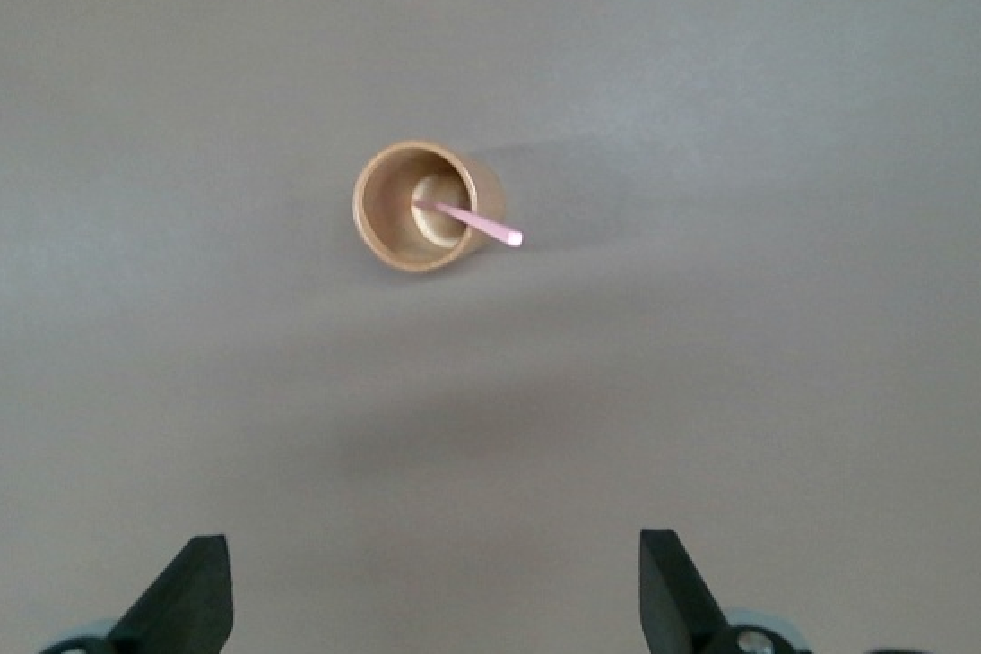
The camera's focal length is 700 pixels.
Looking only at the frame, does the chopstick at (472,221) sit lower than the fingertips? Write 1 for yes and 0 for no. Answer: 0
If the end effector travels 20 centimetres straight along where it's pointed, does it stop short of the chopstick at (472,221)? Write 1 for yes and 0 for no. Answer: 1
